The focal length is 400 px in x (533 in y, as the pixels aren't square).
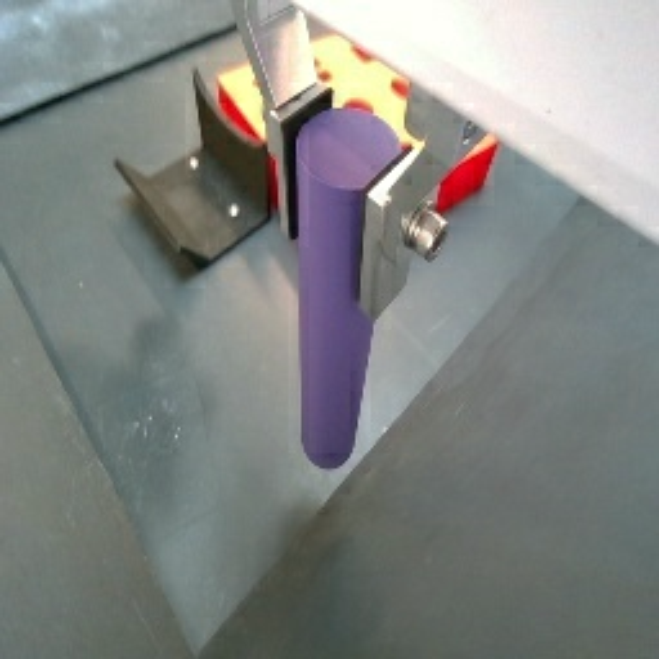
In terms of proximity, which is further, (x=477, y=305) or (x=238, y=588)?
(x=477, y=305)

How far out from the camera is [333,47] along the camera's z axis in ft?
1.640

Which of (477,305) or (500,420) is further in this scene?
(477,305)

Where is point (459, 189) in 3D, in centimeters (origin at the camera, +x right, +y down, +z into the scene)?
(15.2, -11.7, 44.4)

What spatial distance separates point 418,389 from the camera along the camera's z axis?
344mm

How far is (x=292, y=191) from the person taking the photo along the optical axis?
136 mm

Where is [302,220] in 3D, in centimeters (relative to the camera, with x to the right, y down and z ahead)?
(-0.6, -2.6, 12.9)

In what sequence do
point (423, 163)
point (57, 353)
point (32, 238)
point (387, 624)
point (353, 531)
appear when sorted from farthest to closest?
point (32, 238), point (57, 353), point (353, 531), point (387, 624), point (423, 163)

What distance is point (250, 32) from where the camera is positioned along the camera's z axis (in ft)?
0.377

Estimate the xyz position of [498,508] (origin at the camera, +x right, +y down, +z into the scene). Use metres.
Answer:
(0.090, 0.068, 0.203)

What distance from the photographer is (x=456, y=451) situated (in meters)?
0.252

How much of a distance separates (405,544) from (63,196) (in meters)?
0.422

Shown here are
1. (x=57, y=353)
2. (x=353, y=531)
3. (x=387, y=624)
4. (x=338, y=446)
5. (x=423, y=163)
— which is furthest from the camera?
(x=57, y=353)

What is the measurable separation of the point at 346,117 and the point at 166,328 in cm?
27.4

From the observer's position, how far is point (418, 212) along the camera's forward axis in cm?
11.0

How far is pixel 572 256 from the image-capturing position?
371mm

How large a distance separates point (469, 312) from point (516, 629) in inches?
10.26

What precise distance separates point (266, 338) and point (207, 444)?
0.086 metres

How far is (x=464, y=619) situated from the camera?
0.169 m

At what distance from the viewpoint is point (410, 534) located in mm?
221

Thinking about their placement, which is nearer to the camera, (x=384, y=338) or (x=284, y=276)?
(x=384, y=338)

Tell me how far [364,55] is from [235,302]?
29.8 cm

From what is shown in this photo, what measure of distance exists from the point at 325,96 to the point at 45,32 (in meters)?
0.532
